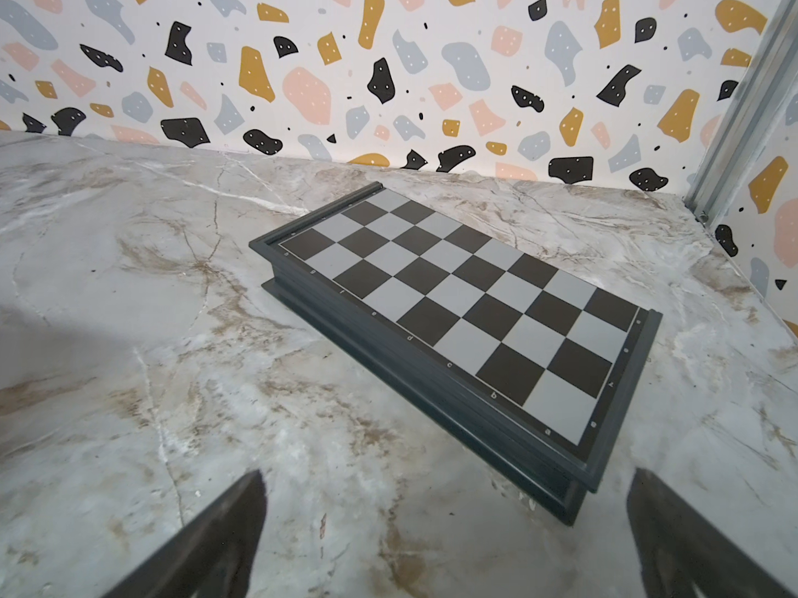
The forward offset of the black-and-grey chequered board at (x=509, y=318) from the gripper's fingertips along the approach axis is 12.5 cm.
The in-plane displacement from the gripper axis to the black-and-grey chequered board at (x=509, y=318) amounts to 3.4 cm to the right and 2.9 cm down.
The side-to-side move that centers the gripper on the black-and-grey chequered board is 3.4 cm to the right.
